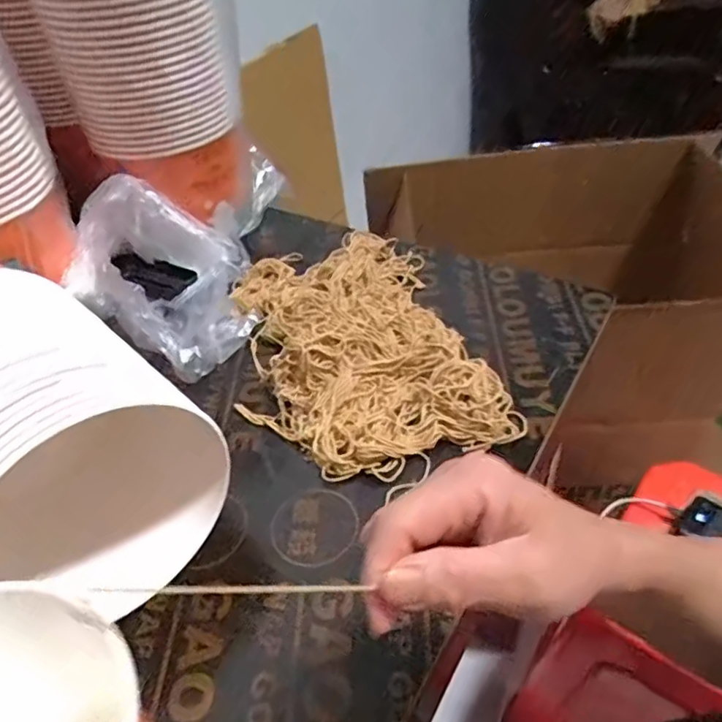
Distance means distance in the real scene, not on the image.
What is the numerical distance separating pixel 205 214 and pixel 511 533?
56.5cm

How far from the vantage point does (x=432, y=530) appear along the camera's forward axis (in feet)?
0.77

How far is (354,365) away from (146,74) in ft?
1.22

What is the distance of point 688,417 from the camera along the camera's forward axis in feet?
3.06

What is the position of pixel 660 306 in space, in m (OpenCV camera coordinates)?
(0.389, -0.071, 0.760)

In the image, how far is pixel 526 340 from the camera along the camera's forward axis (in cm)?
55.2

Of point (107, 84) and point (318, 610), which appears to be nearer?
point (318, 610)

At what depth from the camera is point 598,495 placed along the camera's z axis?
1056mm

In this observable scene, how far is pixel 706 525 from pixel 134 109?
835 millimetres

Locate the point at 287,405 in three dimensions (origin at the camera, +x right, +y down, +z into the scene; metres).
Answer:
(-0.063, 0.038, 0.499)

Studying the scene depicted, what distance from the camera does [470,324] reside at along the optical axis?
0.58m

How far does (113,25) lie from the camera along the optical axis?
570 mm

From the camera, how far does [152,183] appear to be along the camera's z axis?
2.190ft

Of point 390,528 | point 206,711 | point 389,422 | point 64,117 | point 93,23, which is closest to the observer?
point 390,528

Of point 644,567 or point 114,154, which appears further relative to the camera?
point 114,154

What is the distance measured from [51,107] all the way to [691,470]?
2.980ft

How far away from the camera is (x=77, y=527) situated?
49.3cm

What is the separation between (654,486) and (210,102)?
2.414ft

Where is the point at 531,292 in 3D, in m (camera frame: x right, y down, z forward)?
(0.174, -0.070, 0.597)

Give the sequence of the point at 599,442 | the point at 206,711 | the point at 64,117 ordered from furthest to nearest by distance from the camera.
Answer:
the point at 599,442 → the point at 64,117 → the point at 206,711

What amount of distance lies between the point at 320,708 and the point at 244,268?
0.46 meters

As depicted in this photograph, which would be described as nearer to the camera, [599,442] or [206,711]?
[206,711]

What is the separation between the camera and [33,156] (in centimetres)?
54.6
